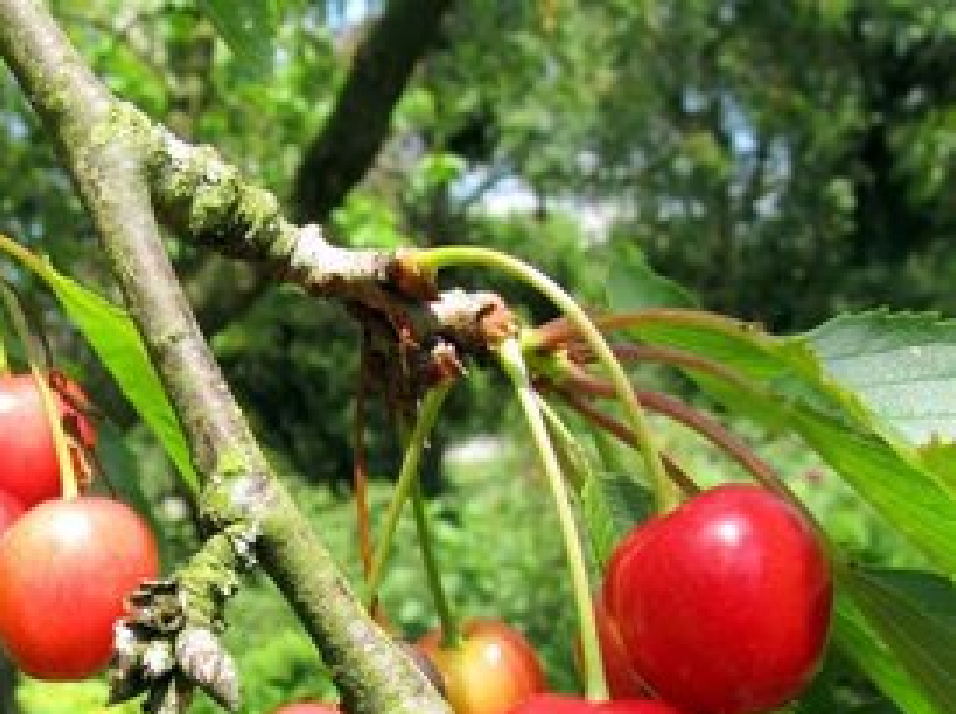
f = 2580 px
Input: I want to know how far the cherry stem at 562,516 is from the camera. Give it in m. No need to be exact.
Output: 0.22 m.
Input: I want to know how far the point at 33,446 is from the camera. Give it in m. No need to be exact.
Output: 0.25 m.
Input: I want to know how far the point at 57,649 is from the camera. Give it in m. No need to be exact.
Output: 0.23 m.
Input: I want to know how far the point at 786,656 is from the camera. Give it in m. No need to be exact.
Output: 0.21 m.
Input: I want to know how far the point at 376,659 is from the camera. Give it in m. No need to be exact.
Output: 0.19 m.
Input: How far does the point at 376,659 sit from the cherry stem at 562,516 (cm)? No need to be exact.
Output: 4 cm.
